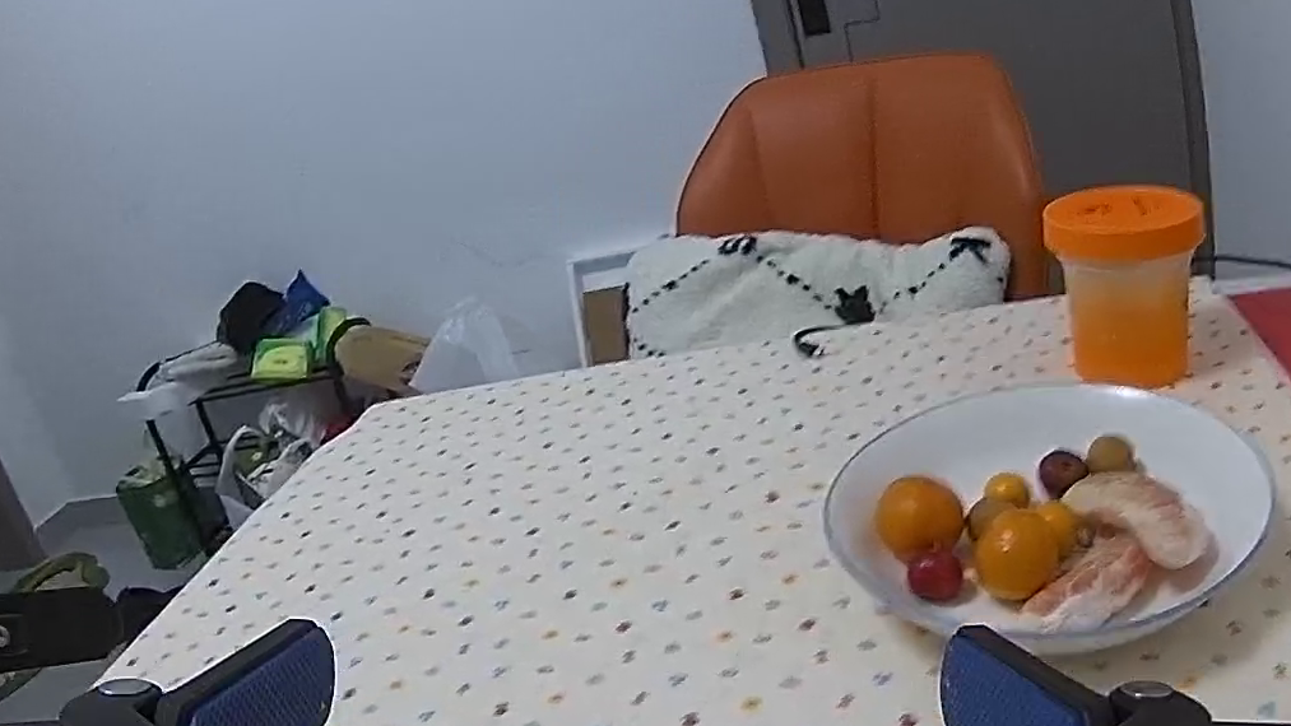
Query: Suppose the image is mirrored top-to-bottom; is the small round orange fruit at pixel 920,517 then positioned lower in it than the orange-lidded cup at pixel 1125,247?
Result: no
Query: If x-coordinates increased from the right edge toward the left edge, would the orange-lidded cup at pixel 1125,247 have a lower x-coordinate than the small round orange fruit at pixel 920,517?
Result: yes
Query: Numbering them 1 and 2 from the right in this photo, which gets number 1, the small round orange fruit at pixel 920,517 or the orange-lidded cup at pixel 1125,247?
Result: the orange-lidded cup
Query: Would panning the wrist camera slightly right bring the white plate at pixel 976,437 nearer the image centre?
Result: yes
